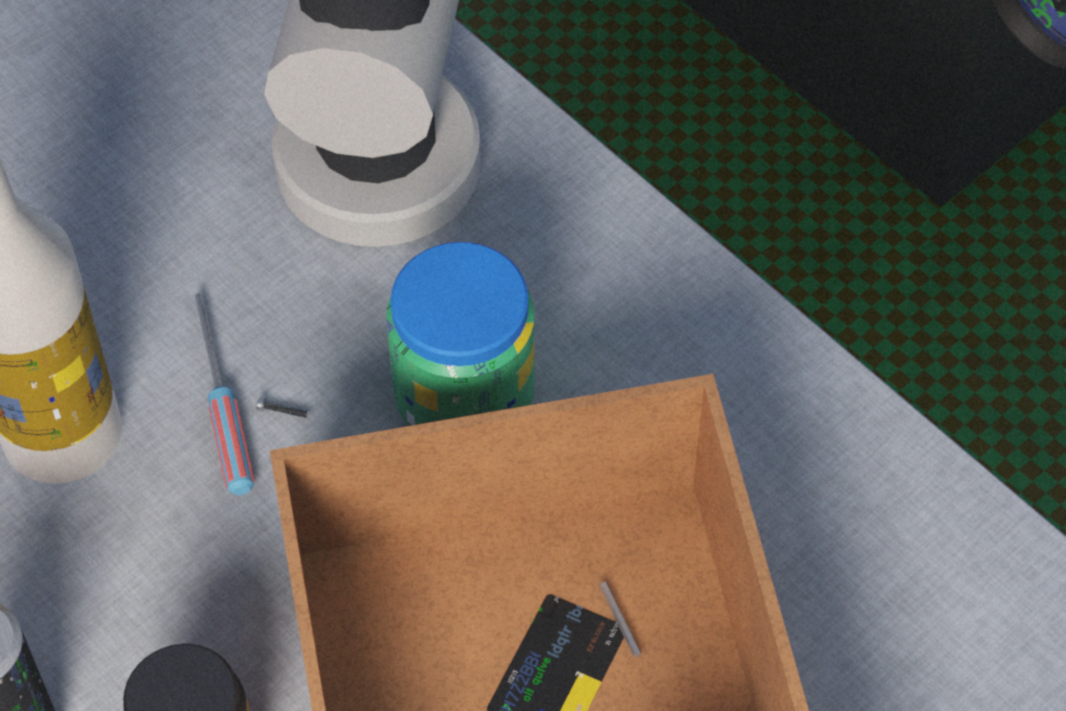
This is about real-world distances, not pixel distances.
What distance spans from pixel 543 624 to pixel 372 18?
0.38 m

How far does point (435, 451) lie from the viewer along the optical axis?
4.552 feet

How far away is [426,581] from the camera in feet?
4.75

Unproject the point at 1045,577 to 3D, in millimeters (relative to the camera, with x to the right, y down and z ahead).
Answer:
(311, 135, 1453)

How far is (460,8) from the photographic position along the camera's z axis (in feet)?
9.08

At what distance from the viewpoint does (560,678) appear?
1413 millimetres

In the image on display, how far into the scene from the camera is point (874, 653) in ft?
4.68

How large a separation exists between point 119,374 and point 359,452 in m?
0.23

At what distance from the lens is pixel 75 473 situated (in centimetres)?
148.4

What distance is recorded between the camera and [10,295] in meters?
1.32

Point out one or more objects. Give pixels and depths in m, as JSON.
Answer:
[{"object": "screwdriver", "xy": [226, 421], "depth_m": 1.493}]

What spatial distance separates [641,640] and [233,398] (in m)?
0.30

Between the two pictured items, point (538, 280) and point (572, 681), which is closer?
point (572, 681)

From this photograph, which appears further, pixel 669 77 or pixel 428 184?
pixel 669 77

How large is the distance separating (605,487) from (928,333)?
3.710ft

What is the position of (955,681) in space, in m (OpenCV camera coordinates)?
(0.250, 0.193, 1.416)

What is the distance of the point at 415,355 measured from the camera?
56.27 inches

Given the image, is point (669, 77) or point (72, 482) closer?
point (72, 482)
